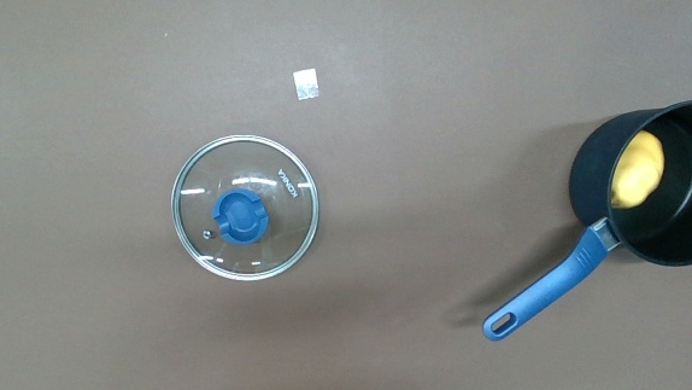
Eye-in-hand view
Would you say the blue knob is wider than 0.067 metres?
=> no
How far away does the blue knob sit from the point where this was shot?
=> 0.497 metres
